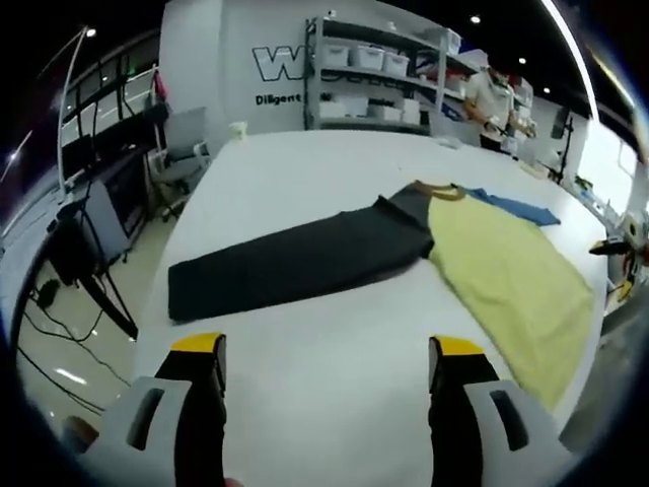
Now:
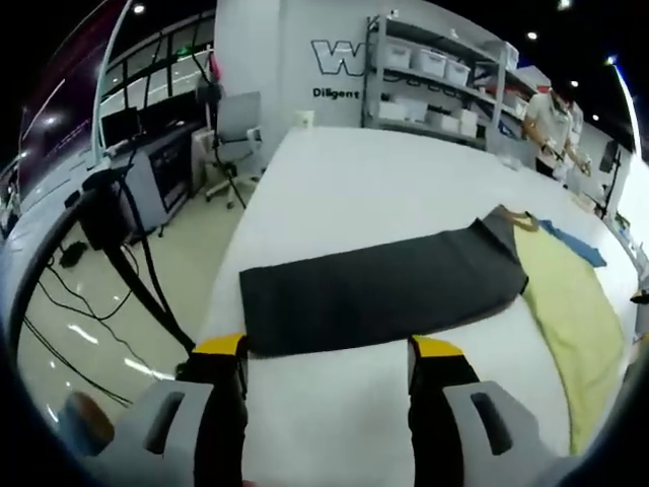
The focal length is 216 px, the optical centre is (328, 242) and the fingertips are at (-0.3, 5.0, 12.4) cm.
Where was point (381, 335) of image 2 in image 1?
[279, 300]
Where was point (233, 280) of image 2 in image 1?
[167, 274]
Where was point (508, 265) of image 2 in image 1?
[412, 233]
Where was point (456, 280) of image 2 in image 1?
[347, 251]
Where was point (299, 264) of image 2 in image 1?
[217, 253]
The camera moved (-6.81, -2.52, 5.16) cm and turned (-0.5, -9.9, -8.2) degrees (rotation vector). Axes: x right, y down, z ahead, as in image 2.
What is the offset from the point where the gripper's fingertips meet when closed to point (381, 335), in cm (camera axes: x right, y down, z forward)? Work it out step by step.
In image 1: (279, 300)
Lens distortion: too large to triangulate
Depth: about 15.0 cm
Right of the camera: about 4.0 cm
Down from the camera: about 7.0 cm
Offset = (right, down, depth) - fingertips = (4.0, 7.0, 15.0) - (-0.3, 5.0, 12.4) = (4.3, 2.0, 2.6) cm
Would the fingertips close on that exact spot? no
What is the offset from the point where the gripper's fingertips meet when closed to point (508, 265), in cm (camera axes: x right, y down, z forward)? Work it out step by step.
In image 1: (412, 233)
Lens distortion: too large to triangulate
Depth: about 19.8 cm
Right of the camera: about 22.4 cm
Down from the camera: about 2.8 cm
Offset = (right, down, depth) - fingertips = (22.4, 2.8, 19.8) - (-0.3, 5.0, 12.4) = (22.7, -2.2, 7.4) cm
Would the fingertips close on that exact spot? no
